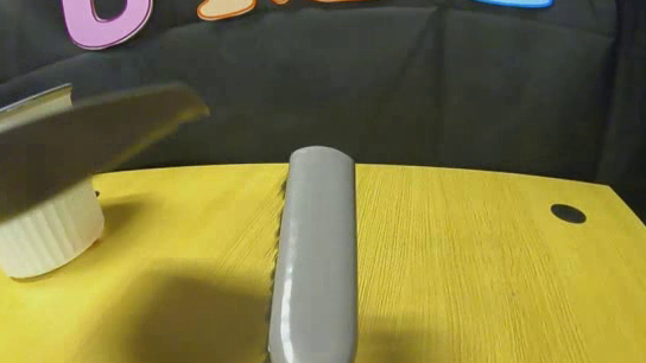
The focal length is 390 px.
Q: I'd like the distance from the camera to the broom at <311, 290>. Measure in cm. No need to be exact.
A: 13
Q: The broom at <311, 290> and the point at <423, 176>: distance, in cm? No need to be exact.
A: 49
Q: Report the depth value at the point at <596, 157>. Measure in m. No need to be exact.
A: 0.58
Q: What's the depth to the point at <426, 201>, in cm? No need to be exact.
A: 50
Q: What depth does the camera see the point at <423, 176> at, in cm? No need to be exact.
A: 59
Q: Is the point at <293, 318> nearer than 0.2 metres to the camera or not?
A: yes
